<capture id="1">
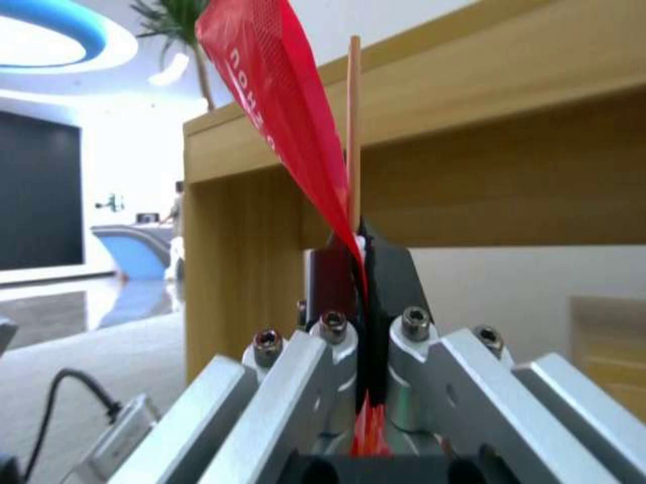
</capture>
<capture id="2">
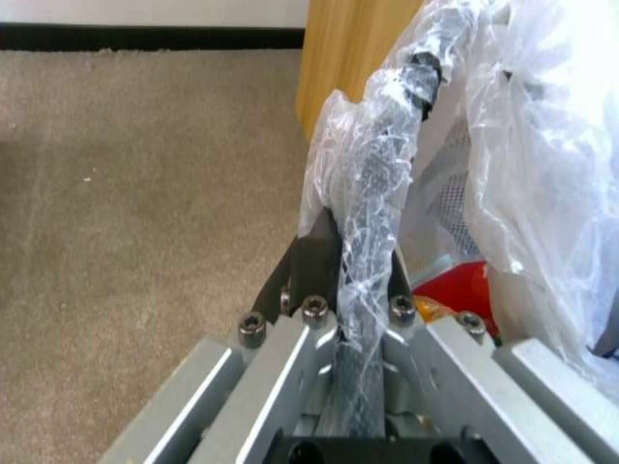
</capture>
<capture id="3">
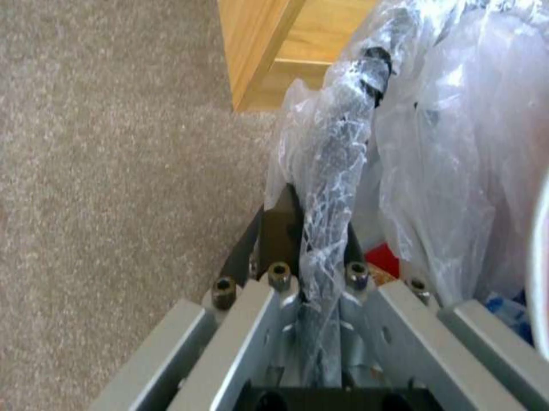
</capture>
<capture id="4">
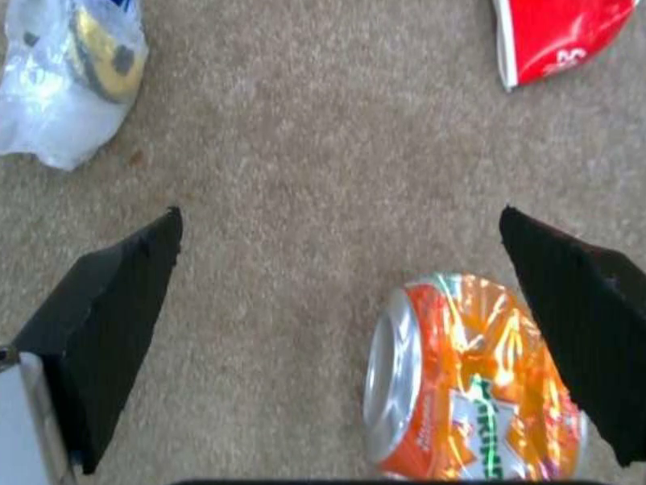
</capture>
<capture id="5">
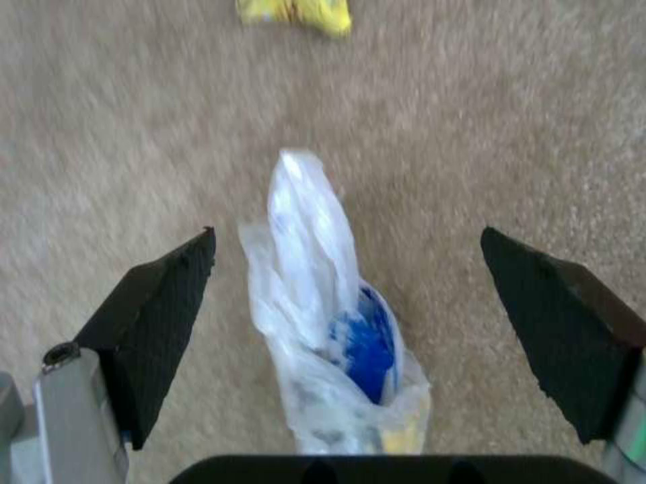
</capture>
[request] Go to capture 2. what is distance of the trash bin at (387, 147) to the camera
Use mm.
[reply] Around 100 mm
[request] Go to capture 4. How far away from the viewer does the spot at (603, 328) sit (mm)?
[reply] Around 88 mm
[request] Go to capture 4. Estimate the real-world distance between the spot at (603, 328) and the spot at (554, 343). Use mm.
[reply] Around 16 mm
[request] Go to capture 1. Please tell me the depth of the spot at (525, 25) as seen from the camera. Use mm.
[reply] Around 302 mm
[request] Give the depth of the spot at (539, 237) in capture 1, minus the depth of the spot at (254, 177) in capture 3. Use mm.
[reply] 232 mm
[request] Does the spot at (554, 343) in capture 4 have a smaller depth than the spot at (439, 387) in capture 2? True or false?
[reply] False
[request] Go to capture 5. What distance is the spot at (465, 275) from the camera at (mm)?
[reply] Around 223 mm
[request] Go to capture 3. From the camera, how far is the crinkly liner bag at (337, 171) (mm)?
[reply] Around 98 mm
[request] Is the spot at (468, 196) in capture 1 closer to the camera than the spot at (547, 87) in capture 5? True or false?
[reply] False
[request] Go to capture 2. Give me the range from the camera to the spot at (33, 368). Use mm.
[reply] Around 421 mm
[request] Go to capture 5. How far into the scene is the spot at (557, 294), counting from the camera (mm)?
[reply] Around 88 mm
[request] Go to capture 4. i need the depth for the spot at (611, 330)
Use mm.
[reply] Around 85 mm
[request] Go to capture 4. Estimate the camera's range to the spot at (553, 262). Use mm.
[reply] Around 103 mm
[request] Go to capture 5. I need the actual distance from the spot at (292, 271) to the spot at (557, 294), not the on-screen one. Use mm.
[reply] Around 107 mm
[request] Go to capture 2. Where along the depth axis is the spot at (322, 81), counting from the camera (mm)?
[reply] Around 679 mm
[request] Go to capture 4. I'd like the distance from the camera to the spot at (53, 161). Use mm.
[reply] Around 223 mm
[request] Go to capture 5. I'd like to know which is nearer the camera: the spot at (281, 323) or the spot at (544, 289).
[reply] The spot at (544, 289)
